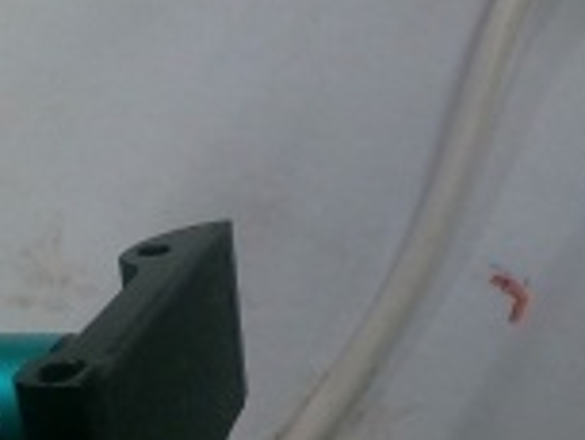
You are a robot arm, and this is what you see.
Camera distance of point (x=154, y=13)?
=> About 209mm from the camera.
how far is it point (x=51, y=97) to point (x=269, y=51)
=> Approximately 53mm.
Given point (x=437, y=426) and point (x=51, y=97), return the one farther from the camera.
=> It's point (x=51, y=97).
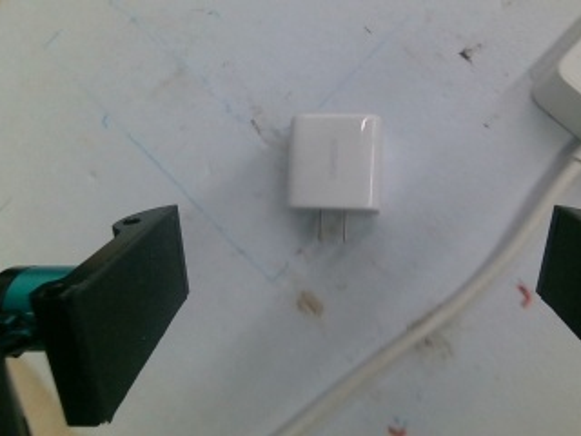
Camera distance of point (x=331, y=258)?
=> About 216mm from the camera.
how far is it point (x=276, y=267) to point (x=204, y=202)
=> Approximately 57mm.
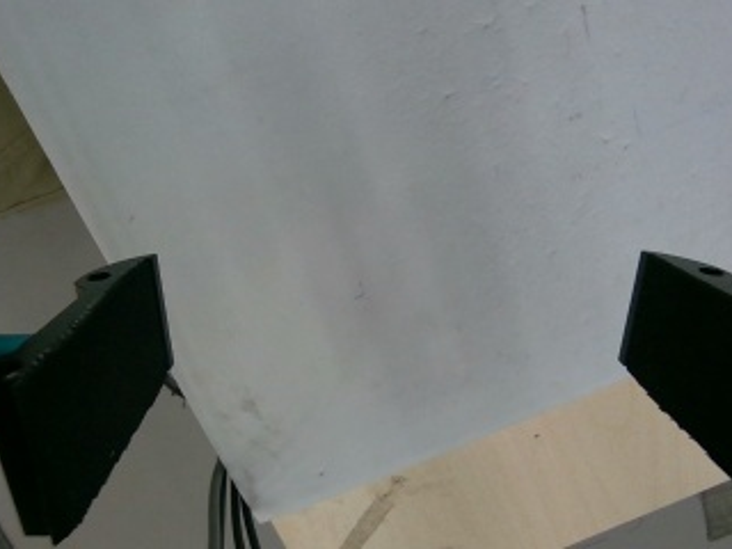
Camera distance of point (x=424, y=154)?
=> About 223mm from the camera.
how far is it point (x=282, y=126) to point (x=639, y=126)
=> Approximately 163mm.
